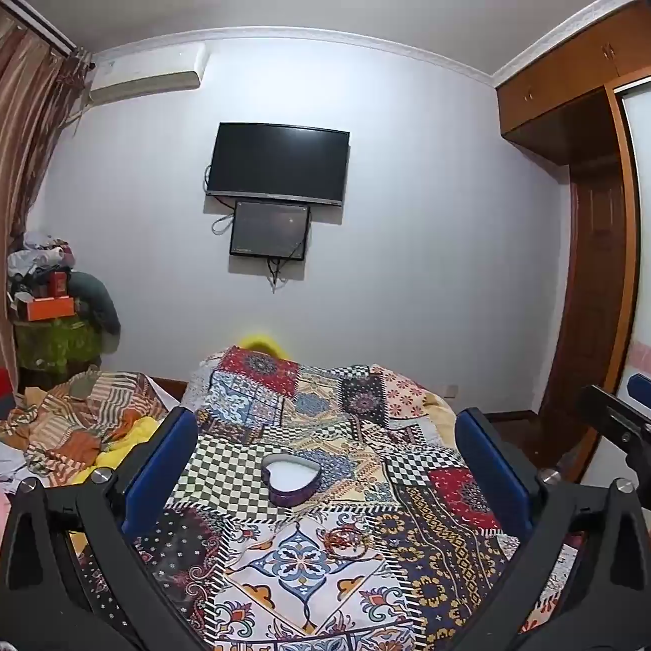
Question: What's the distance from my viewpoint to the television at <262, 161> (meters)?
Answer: 1.428 meters or so.

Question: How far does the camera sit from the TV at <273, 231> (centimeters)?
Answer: Estimated at 150.3 centimeters.

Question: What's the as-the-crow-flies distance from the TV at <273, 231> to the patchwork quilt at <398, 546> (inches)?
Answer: Looks like 57.3 inches.

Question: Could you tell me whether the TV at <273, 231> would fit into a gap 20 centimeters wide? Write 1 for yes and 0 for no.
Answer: 0

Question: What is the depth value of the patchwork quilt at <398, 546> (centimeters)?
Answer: Roughly 30.4 centimeters.

